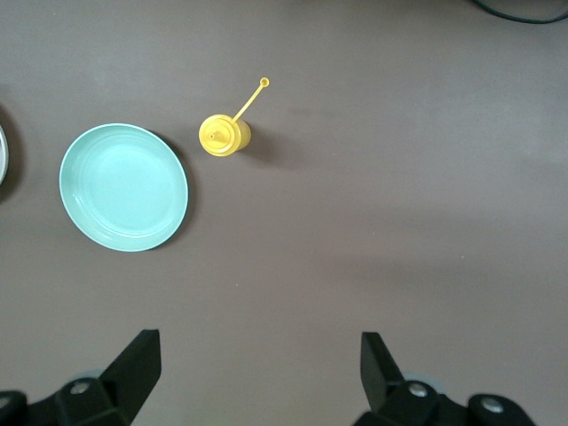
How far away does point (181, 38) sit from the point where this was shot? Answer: 0.497 meters
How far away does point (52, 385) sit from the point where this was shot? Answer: 0.630 meters
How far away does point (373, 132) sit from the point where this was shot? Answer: 0.519 meters
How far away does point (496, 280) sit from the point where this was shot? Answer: 0.566 meters
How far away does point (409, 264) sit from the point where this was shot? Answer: 0.564 meters
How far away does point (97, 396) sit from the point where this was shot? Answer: 0.103 meters
